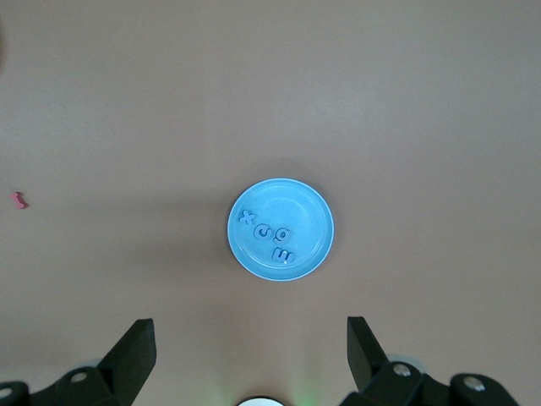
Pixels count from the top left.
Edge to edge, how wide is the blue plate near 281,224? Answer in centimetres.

Close to 19.8cm.

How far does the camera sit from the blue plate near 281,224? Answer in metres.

About 0.628m from the camera.

